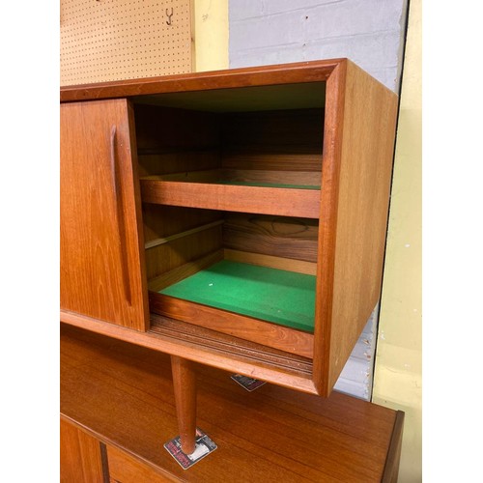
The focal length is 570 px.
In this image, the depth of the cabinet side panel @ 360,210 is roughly 93 cm.
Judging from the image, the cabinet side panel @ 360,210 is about 51 cm long.
